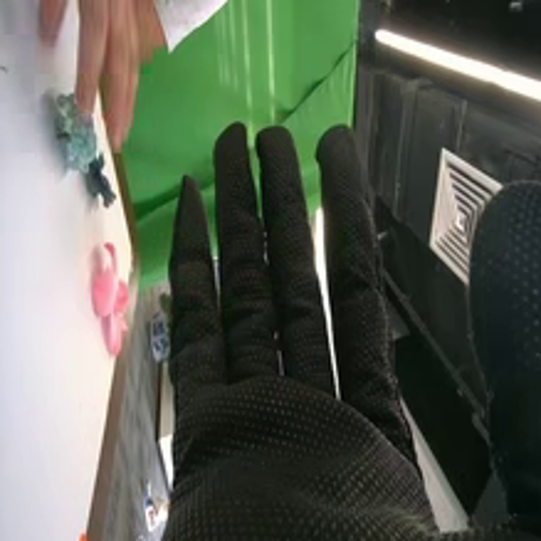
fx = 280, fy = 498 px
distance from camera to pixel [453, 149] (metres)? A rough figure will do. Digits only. 1.74
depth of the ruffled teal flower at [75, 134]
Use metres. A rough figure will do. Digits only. 0.28
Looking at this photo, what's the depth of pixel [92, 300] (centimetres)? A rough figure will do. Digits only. 32
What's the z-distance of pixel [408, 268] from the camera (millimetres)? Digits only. 2289
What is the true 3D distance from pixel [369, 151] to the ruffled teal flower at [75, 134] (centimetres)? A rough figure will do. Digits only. 241
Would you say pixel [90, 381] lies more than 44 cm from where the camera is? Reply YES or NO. NO.
